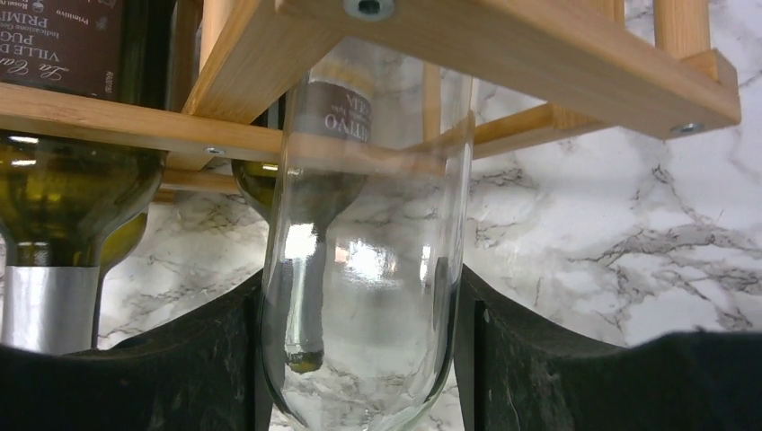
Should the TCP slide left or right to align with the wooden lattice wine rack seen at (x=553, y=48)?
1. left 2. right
2
